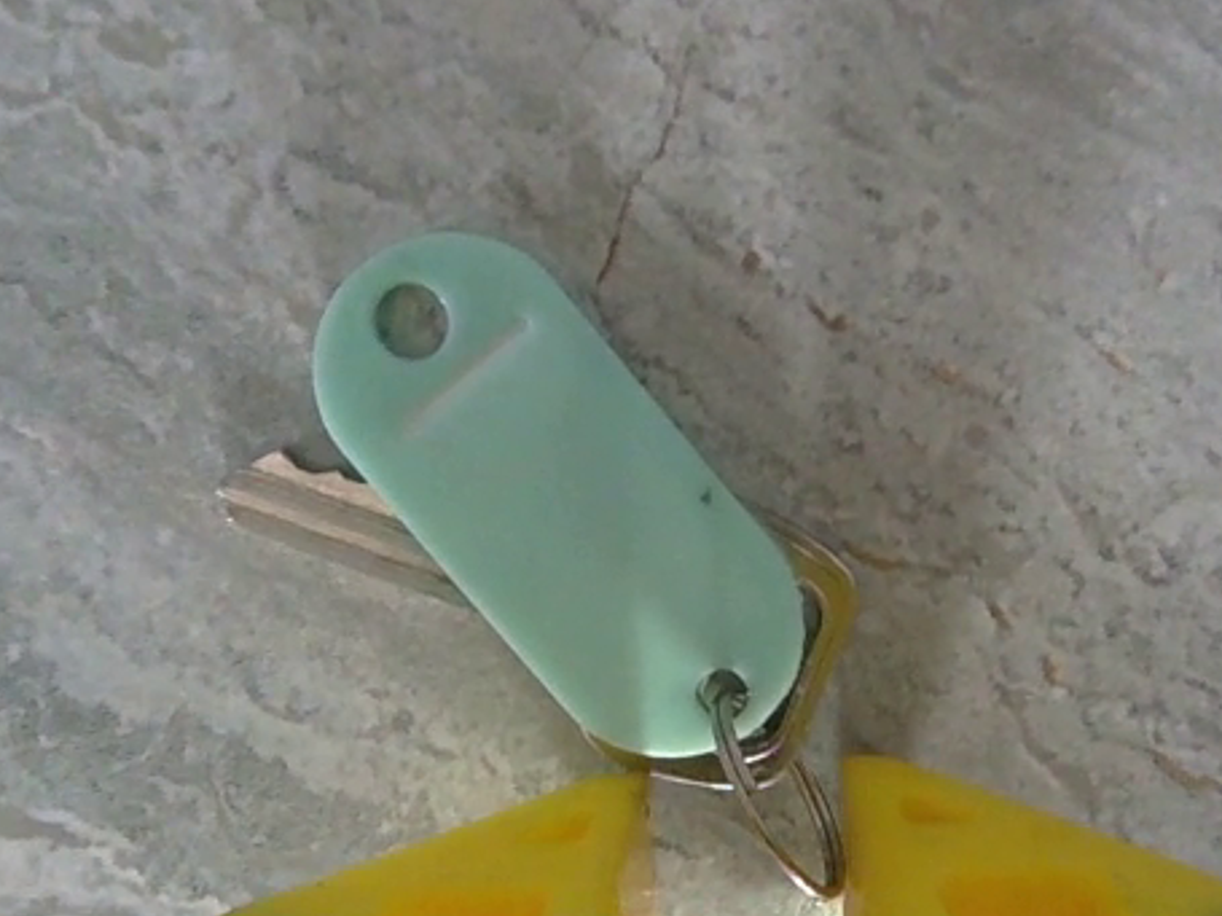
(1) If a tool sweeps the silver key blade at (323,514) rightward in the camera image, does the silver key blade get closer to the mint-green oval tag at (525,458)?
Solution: yes
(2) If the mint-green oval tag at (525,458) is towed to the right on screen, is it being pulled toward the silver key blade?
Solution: no
